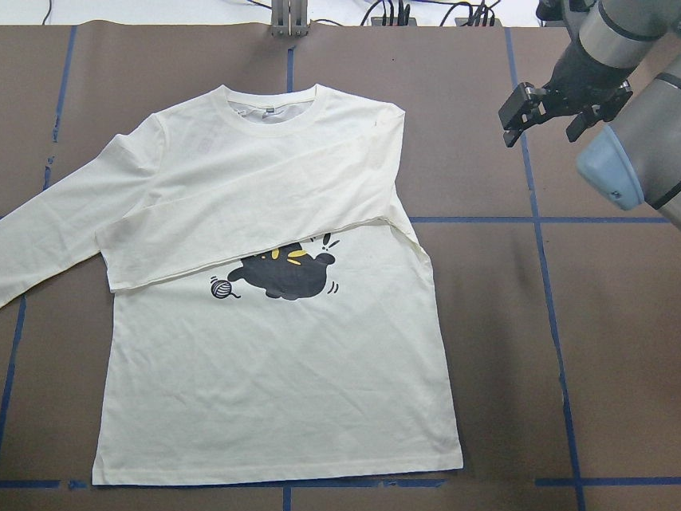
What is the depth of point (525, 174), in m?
0.934
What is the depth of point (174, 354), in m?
0.818
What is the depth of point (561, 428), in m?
0.788
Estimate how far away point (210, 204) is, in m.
0.898
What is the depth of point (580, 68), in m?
0.609
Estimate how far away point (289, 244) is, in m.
0.874
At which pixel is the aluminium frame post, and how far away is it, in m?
(289, 17), 0.991 m
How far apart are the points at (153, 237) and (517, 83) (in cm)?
69.3
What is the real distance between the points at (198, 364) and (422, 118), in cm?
56.9
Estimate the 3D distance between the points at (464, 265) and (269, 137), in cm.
38.6
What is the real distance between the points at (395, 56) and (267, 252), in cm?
45.6
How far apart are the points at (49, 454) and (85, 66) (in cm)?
66.1
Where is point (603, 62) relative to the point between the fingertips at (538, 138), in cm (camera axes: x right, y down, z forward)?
-0.4, -3.4, -17.3
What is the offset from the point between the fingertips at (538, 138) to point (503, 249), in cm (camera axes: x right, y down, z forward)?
-0.4, 14.5, 12.2
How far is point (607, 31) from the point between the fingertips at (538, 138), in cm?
20.9
